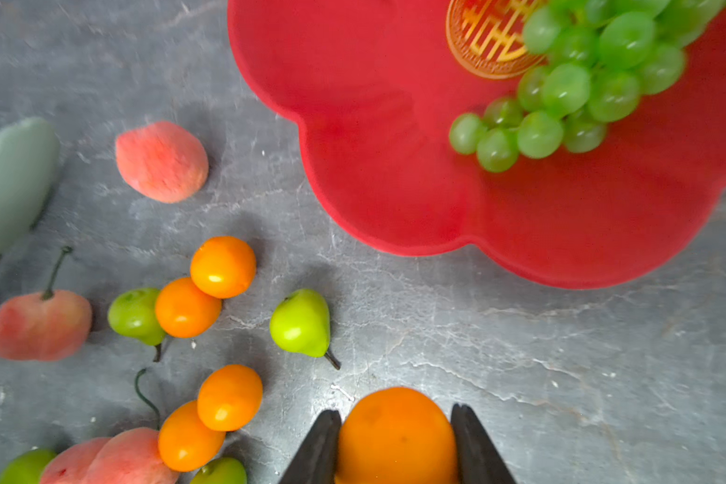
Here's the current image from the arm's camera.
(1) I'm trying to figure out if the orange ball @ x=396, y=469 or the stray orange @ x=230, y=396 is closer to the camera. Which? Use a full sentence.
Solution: Out of the orange ball @ x=396, y=469 and the stray orange @ x=230, y=396, closest to the camera is the orange ball.
